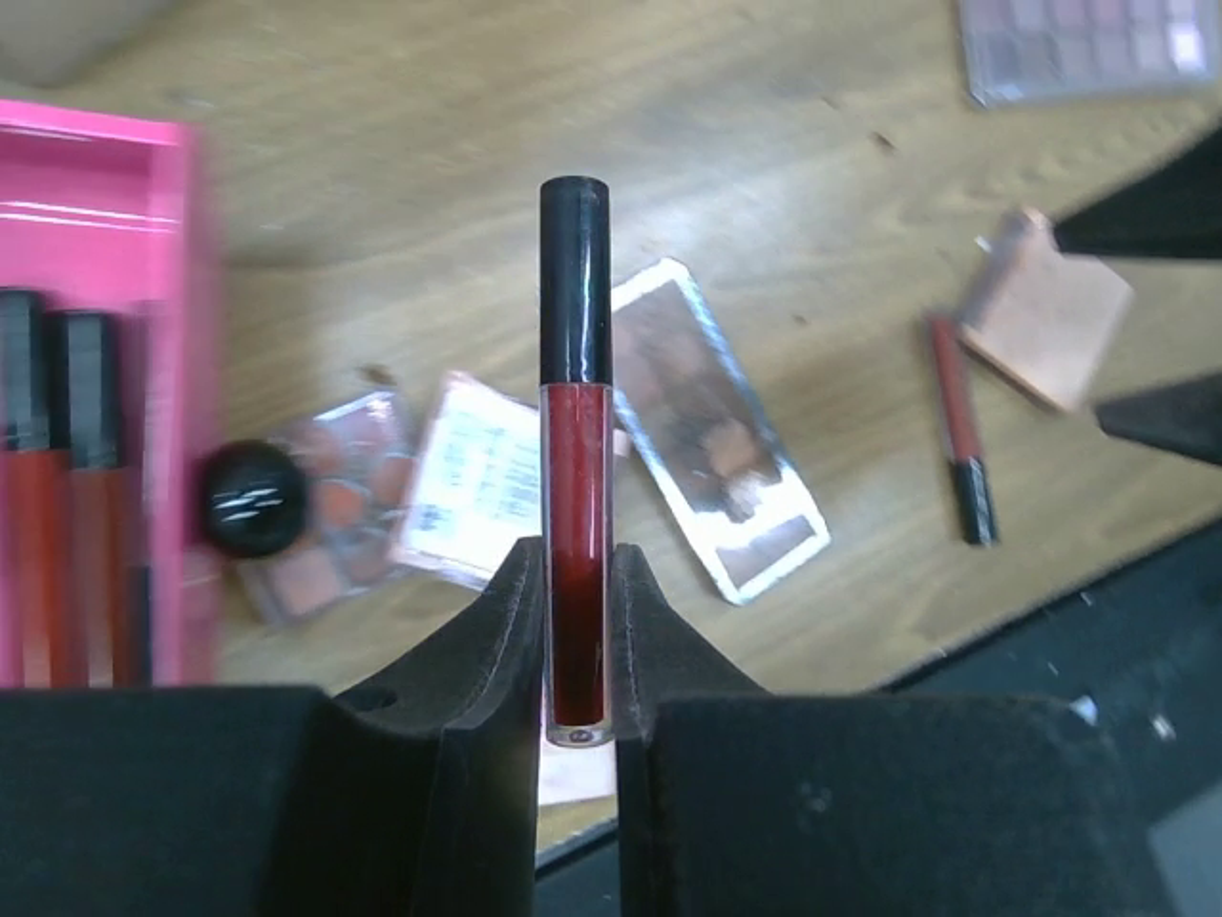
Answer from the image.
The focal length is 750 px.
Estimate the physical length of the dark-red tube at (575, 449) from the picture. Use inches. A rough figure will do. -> 4 in.
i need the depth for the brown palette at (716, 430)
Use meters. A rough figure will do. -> 0.29 m.
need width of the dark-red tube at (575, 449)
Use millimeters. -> 13 mm.
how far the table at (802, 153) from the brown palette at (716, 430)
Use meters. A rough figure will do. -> 0.12 m.
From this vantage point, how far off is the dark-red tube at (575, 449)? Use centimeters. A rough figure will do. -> 13 cm.
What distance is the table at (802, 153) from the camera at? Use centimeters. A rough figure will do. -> 31 cm.
